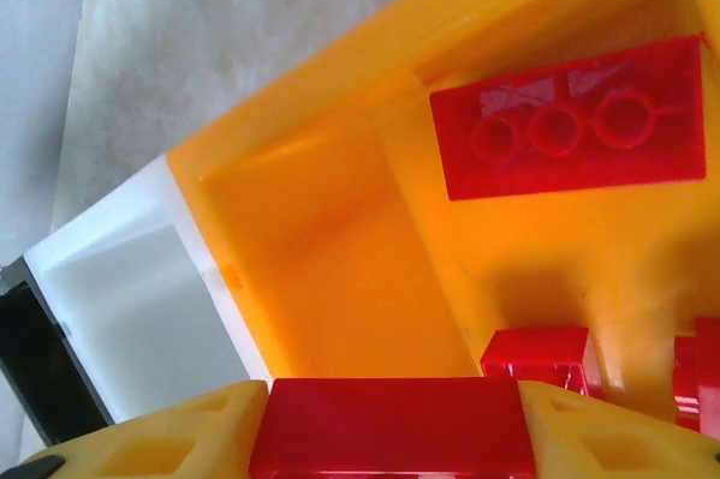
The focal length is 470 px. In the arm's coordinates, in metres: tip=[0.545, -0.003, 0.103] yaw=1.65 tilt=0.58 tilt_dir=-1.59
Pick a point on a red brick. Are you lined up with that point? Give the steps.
Red brick: at (397, 431)
Going straight down, the gripper lands at: (388, 405)
Error right in the picture: about 0.008 m
Error up in the picture: about 0.006 m (measured in the arm's xy plane; from this camera angle, the point appears below the landing spot)
Picture right, in the arm's axes = (cos(yaw), sin(yaw)) = (cos(1.65), sin(1.65)) = (-0.079, 0.997)
Picture up, in the arm's axes = (-sin(yaw), cos(yaw)) = (-0.997, -0.079)
Move = error right * picture right + error up * picture up = 0.008 * (-0.079, 0.997) + 0.006 * (-0.997, -0.079) = (-0.007, 0.008) m
Goal = tip + move = (0.545, -0.003) + (-0.007, 0.008) = (0.538, 0.005) m
Distance to move = sqrt((-0.007)^2 + 0.008^2) = 0.011 m
Lined up (within 0.02 m)? 0.011 < 0.02, so yes
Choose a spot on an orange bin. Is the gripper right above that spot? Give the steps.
Orange bin: at (326, 271)
Going straight down, the gripper lands at: (388, 405)
Error right in the picture: about -0.038 m
Error up in the picture: about 0.007 m
Picture right, in the arm's axes = (cos(yaw), sin(yaw)) = (cos(1.65), sin(1.65)) = (-0.079, 0.997)
Picture up, in the arm's axes = (-sin(yaw), cos(yaw)) = (-0.997, -0.079)
Move = error right * picture right + error up * picture up = -0.038 * (-0.079, 0.997) + 0.007 * (-0.997, -0.079) = (-0.004, -0.038) m
Goal = tip + move = (0.545, -0.003) + (-0.004, -0.038) = (0.541, -0.041) m
Distance to move = sqrt((-0.004)^2 + (-0.038)^2) = 0.038 m
Lined up (within 0.02 m)? 0.038 >= 0.02, so no
